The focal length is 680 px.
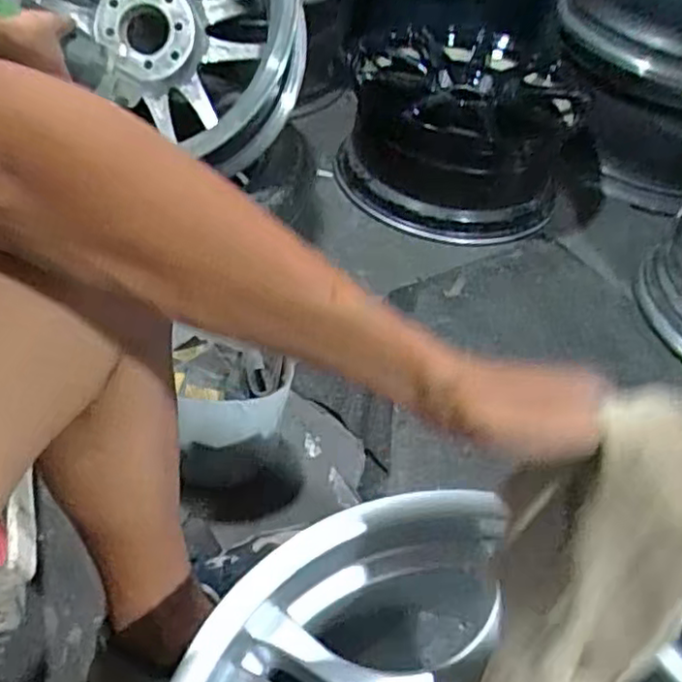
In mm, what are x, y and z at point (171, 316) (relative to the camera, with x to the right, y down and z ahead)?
(-84, -12, 337)

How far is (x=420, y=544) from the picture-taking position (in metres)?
0.569

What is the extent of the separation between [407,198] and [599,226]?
408mm

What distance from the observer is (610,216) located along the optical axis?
1327 millimetres

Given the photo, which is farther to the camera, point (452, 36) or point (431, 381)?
point (452, 36)

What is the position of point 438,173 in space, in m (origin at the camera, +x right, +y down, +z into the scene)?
(0.164, -0.281, 1.148)

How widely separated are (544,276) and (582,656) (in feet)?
2.701

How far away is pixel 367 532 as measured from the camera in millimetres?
545

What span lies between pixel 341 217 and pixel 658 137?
601 mm

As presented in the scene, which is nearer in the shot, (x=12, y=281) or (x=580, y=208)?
(x=12, y=281)

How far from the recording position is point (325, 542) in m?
0.532

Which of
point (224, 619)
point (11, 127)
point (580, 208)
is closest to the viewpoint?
point (11, 127)

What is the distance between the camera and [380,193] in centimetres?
123.6

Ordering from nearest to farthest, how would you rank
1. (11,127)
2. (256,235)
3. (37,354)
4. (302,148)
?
(11,127), (256,235), (37,354), (302,148)

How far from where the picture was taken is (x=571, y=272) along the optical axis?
1.159 meters

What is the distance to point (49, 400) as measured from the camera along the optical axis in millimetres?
413

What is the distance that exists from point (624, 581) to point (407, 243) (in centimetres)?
93.7

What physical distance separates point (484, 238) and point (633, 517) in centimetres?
91.6

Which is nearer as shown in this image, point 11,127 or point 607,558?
point 11,127

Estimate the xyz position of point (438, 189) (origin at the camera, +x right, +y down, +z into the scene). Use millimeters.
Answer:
(167, -260, 1171)

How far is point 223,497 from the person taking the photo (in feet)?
2.623

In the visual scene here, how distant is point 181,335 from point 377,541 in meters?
0.385

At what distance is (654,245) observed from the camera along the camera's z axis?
1.147 meters
